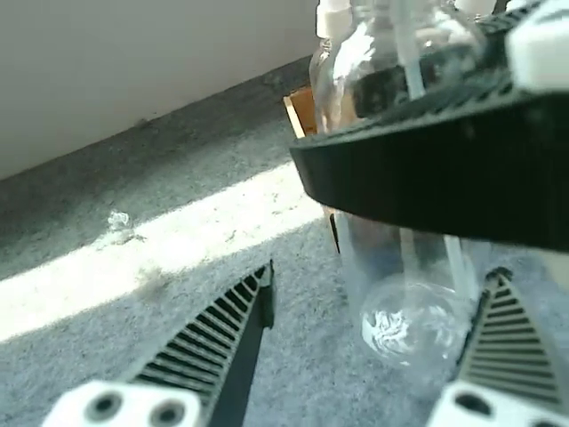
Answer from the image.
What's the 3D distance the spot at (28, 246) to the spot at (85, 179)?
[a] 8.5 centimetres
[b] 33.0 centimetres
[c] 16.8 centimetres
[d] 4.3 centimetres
[a]

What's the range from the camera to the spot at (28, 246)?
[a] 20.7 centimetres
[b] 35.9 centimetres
[b]

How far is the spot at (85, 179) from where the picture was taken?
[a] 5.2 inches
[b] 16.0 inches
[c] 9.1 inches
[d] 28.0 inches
[b]

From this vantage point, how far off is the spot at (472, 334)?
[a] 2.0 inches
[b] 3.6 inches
[b]

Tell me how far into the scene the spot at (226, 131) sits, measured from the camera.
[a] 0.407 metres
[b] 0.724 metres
[a]

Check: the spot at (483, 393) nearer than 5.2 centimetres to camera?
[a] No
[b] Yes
[a]

